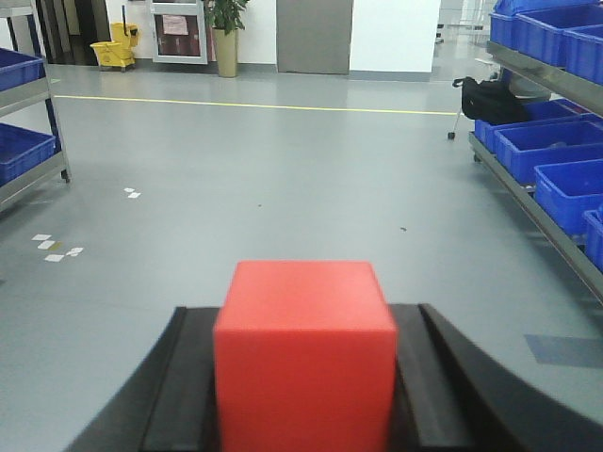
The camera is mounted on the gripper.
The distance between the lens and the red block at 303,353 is 84 millimeters.
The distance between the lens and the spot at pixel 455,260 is 1900 millimeters.
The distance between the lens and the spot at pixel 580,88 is 1749 millimeters.
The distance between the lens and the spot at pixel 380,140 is 3249 millimeters.
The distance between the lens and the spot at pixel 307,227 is 2138 millimeters.
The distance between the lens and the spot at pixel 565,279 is 1795 millimeters.
